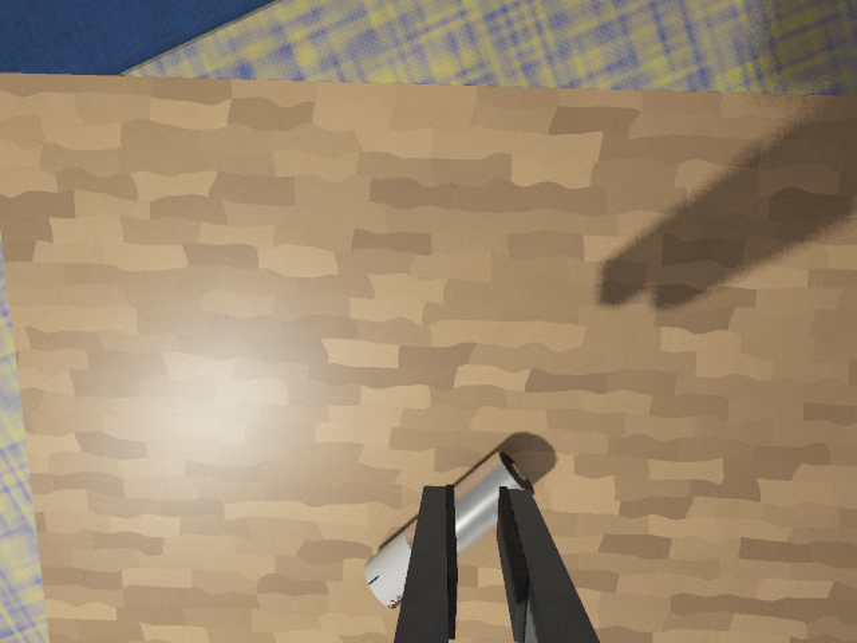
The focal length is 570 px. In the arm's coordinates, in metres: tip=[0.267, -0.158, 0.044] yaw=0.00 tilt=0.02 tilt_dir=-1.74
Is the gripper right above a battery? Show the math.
Battery: at (469, 525)
Spot straight below the gripper: (463, 390)
Offset right in the image: about 0.004 m
Offset up in the image: about -0.044 m
Image right, in the arm's axes = (cos(yaw), sin(yaw)) = (cos(0.00), sin(0.00)) = (1.000, 0.000)
Image up, in the arm's axes = (-sin(yaw), cos(yaw)) = (0.000, 1.000)
Move = offset right * image right + offset up * image up = 0.004 * (1.000, 0.000) + (-0.044) * (0.000, 1.000) = (0.004, -0.044) m
Goal = tip + move = (0.267, -0.158) + (0.004, -0.044) = (0.271, -0.202) m
Length of the move = sqrt(0.004^2 + (-0.044)^2) = 0.044 m
Lined up (within 0.02 m)? 0.044 >= 0.02, so no
